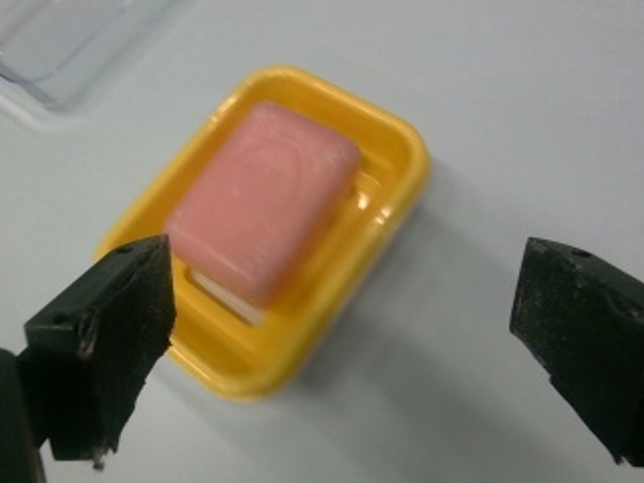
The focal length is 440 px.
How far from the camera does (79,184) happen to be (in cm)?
22.2

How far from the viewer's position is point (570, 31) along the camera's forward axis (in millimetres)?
236

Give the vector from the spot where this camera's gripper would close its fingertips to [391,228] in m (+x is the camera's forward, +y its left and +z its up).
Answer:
(0.054, -0.023, 0.013)

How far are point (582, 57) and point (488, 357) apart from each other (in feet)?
0.536

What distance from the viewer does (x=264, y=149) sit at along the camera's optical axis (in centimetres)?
17.4

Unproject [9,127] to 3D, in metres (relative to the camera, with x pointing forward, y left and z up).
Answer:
(0.238, 0.179, 0.065)

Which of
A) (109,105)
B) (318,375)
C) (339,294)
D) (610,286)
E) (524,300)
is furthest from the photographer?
(109,105)

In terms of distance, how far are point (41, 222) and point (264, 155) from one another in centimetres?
13.0

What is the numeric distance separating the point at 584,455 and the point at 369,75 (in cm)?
19.5

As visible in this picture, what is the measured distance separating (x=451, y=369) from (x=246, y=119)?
0.436 feet

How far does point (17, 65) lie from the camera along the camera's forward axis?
25.4cm

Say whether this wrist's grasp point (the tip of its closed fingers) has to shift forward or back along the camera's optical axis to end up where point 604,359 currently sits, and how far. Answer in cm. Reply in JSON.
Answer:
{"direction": "back", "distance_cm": 3.8}

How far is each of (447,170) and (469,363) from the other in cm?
8.9

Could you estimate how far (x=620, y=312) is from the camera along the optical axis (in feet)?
0.234

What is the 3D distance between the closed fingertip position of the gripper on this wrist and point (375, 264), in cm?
8.7

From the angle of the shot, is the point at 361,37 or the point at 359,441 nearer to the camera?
the point at 359,441

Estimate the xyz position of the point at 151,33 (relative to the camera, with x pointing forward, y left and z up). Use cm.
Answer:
(25.6, 10.2, 12.5)

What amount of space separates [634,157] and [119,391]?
0.233m

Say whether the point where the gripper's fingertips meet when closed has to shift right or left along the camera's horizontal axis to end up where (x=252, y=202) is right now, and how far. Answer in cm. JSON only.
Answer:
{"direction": "left", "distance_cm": 2.9}

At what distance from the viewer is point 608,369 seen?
0.074 meters

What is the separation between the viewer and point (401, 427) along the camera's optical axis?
173 millimetres

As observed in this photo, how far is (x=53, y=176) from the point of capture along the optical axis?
224mm

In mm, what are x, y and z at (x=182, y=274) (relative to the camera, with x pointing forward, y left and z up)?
(188, 61, -15)

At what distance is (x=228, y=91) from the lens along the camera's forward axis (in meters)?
0.237

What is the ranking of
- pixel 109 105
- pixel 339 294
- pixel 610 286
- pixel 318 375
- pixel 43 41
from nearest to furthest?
pixel 610 286
pixel 339 294
pixel 318 375
pixel 109 105
pixel 43 41

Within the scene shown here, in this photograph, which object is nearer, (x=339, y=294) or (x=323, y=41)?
(x=339, y=294)
